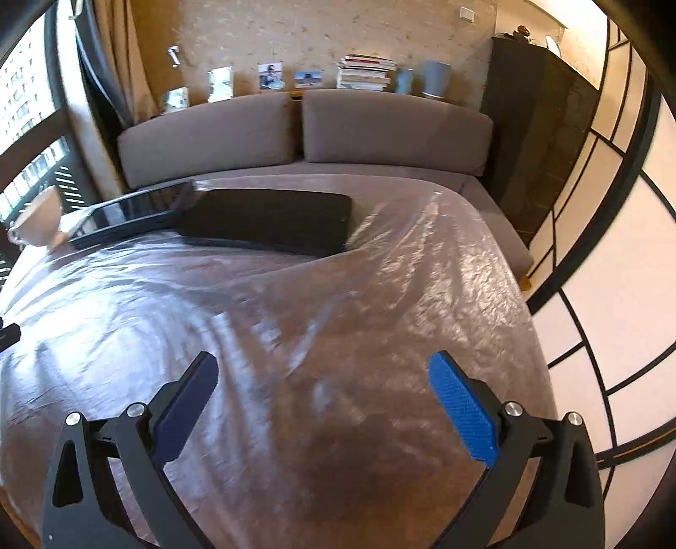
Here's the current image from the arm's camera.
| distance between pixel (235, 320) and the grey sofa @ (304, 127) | 43.0 inches. |
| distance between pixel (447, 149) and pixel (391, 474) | 54.1 inches. |
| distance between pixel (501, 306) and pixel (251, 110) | 44.3 inches. |
